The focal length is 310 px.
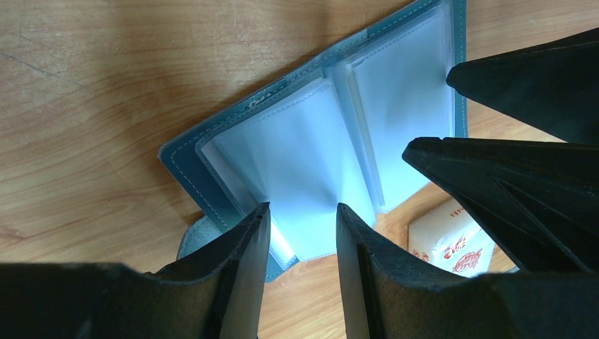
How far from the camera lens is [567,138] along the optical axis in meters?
0.139

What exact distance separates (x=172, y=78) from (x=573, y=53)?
14.7cm

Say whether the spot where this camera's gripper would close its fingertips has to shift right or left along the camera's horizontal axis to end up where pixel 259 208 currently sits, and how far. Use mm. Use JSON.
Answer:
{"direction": "left", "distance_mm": 18}

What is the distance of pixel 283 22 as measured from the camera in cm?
11.8

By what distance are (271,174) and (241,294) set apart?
65 mm

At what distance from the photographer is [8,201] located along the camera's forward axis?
0.105 meters

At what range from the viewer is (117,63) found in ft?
0.330

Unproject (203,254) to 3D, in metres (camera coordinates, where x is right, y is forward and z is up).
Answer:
(-0.028, 0.084, -0.023)

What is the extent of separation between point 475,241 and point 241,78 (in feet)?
0.665

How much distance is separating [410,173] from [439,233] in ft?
0.224

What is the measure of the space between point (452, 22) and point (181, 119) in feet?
0.444

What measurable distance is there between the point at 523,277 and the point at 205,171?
11.3cm

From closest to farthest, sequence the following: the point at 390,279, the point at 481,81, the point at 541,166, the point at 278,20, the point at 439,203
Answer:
the point at 390,279 < the point at 541,166 < the point at 278,20 < the point at 481,81 < the point at 439,203

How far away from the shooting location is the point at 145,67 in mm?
104

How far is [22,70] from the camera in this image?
9.1 cm

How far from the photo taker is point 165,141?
119mm

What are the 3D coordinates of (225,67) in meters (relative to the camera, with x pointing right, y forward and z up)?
(-0.030, 0.116, 0.040)

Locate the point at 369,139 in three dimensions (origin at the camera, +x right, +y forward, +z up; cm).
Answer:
(3.1, 14.7, 1.6)

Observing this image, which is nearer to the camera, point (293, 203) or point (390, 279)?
point (390, 279)

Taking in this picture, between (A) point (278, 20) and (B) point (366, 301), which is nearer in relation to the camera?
(B) point (366, 301)

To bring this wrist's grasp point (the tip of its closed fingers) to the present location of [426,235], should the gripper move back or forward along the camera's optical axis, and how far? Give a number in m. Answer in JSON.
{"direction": "forward", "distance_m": 0.065}

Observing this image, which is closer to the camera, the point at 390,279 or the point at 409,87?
the point at 390,279

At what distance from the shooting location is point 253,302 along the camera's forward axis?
3.87 inches

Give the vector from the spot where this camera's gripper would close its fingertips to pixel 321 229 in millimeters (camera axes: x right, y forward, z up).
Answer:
(10, 14, -13)

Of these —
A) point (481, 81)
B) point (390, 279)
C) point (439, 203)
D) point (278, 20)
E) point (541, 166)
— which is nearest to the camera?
point (390, 279)

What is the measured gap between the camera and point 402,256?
8.5 cm

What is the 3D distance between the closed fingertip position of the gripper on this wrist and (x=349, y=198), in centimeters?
2.7
